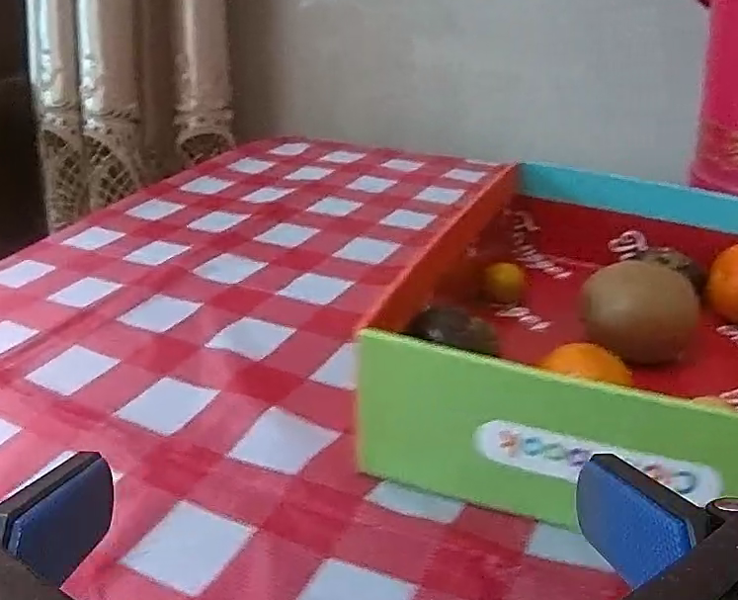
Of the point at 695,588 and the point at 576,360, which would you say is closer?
the point at 695,588

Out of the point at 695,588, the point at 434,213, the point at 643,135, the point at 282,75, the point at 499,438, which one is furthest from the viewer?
the point at 282,75

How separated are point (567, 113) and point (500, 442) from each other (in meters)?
0.484

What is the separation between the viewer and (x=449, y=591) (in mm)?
207

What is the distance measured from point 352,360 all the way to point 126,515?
12.8 cm

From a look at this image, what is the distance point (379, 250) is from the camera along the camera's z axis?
0.445 meters

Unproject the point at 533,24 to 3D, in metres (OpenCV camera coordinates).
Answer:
(0.149, -0.246, 0.619)

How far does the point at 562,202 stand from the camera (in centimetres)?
42.3

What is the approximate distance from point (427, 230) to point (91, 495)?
37.8cm

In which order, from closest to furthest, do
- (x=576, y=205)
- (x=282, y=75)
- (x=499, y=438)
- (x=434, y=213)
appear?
(x=499, y=438) < (x=576, y=205) < (x=434, y=213) < (x=282, y=75)

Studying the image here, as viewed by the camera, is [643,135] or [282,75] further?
[282,75]

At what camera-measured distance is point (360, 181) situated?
582 millimetres

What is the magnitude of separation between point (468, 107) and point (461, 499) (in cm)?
50.2

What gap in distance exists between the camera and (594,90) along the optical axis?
0.619 m

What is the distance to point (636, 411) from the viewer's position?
201 millimetres

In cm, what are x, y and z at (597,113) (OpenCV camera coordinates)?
(20.5, -16.6, 62.5)

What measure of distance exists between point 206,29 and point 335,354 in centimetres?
47.8

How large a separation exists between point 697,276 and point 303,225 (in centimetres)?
25.0

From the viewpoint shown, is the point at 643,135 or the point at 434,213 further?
the point at 643,135

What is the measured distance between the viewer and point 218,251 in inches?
17.28

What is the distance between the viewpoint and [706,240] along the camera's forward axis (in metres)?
0.394

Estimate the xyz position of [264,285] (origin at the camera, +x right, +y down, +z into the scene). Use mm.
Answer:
(-57, -8, 397)

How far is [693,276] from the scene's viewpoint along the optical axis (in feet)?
1.196
